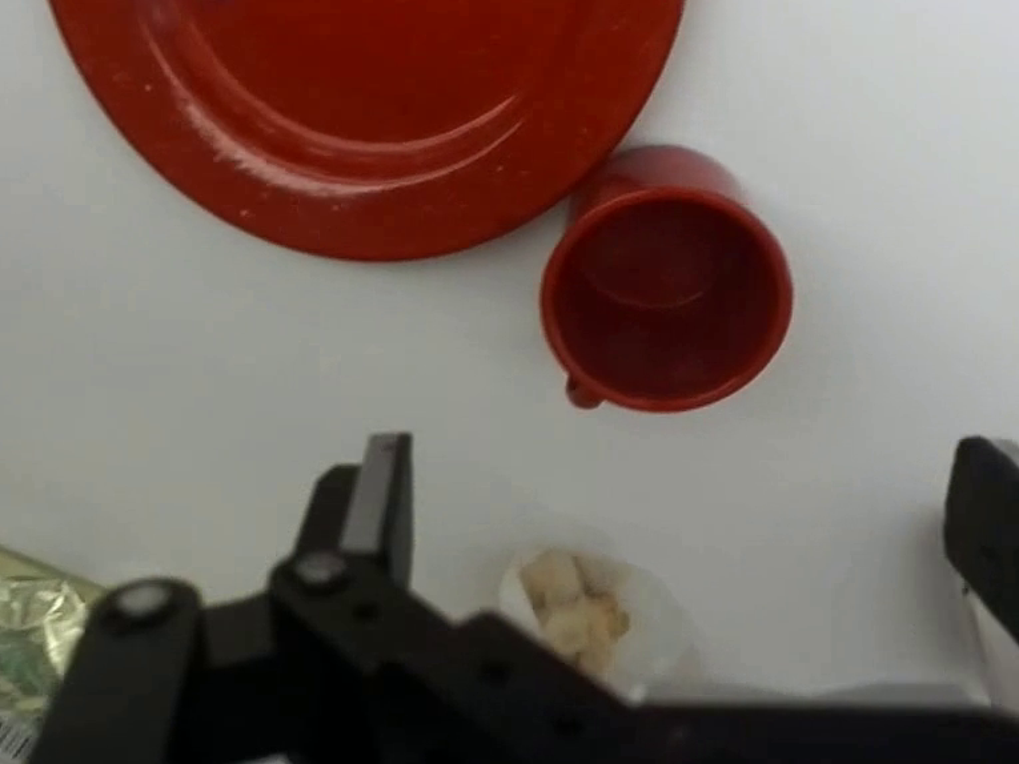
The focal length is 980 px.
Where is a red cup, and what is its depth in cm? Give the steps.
Location: (665, 300)
Edges: (618, 154), (701, 404)
Apparent size = sqrt((701 - 618)^2 + (404 - 154)^2) = 263 px
Physical size: about 10.9 cm
Distance = focal length * physical size / apparent size = 980 * 10.9 / 263 = 40.6 cm
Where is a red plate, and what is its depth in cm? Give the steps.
Location: (374, 103)
Edges: (81, 72), (658, 72)
Apparent size = 658 - 81 = 577 px
Physical size: about 24.0 cm
Distance = focal length * physical size / apparent size = 980 * 24.0 / 577 = 40.8 cm
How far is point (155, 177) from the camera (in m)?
0.453
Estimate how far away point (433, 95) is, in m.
0.418
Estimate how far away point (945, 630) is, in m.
0.519
